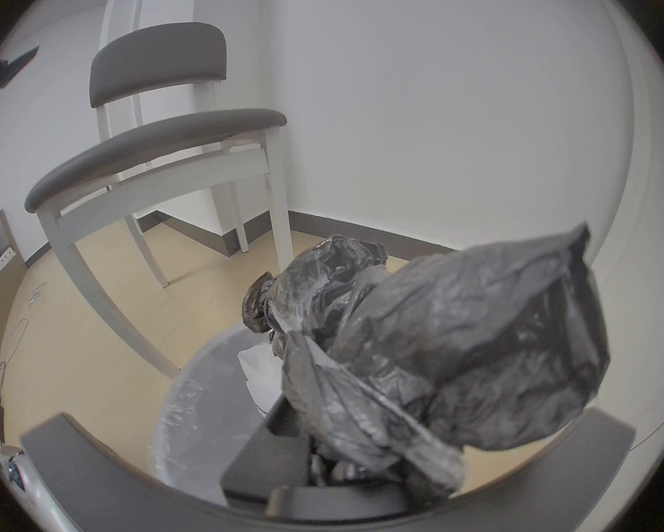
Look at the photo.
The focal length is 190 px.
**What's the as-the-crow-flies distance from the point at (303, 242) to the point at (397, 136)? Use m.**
About 0.506 m

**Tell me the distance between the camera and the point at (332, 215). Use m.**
About 0.725 m

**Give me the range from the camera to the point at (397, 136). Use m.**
About 0.471 m

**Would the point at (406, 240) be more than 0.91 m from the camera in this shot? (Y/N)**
N

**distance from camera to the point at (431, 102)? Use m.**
About 0.375 m

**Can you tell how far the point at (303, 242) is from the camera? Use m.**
About 0.769 m

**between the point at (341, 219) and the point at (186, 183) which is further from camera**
The point at (341, 219)

